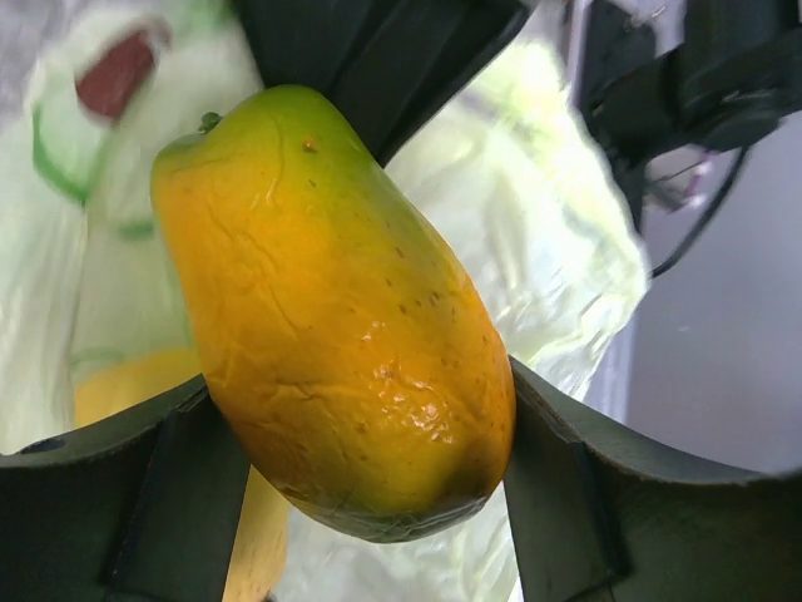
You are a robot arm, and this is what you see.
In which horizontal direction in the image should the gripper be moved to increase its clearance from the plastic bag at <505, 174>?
left
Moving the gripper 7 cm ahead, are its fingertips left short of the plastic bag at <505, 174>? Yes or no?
No.
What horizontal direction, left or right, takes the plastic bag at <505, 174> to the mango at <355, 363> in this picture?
left
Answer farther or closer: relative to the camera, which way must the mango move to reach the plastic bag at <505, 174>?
farther
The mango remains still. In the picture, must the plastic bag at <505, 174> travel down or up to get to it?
down
